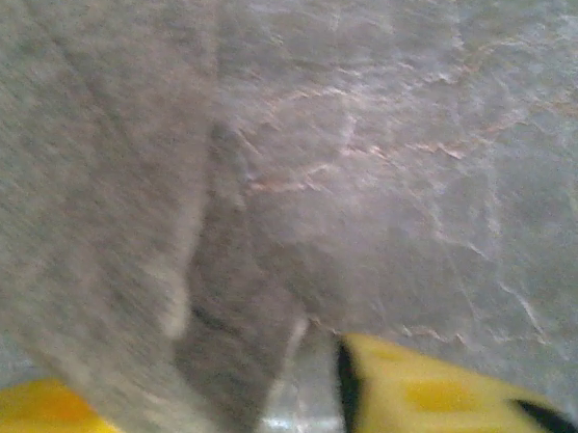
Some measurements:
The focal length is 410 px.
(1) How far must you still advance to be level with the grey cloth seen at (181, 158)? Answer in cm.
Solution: About 2.5 centimeters, forward only.
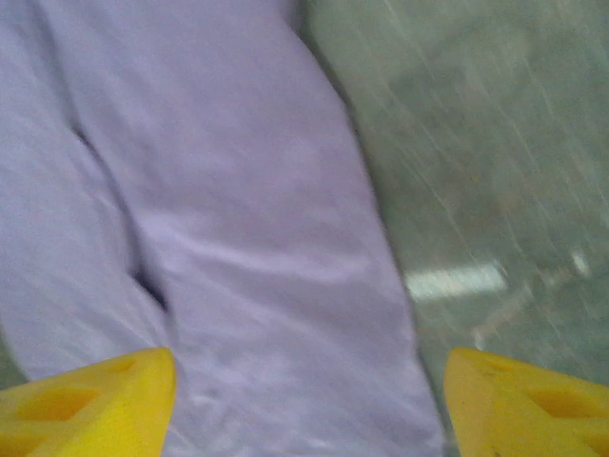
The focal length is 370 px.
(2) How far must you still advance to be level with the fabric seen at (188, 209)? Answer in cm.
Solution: About 10.5 centimeters, forward only.
